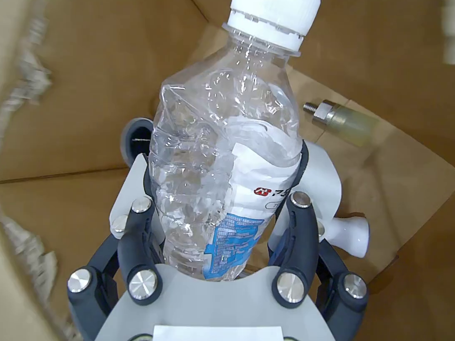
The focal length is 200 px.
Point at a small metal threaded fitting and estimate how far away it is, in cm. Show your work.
Pixel: (340, 120)
Edge pixels: (334, 134), (345, 105)
Apparent span = √((345 − 334)² + (134 − 105)²) = 31 px
Physical span ≈ 2.6 cm
Distance = focal length × physical span ÷ apparent span = 200 × 2.6 ÷ 31 = 16.8 cm
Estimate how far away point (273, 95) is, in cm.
8.2
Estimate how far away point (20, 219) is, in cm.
15.0
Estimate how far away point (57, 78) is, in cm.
14.9
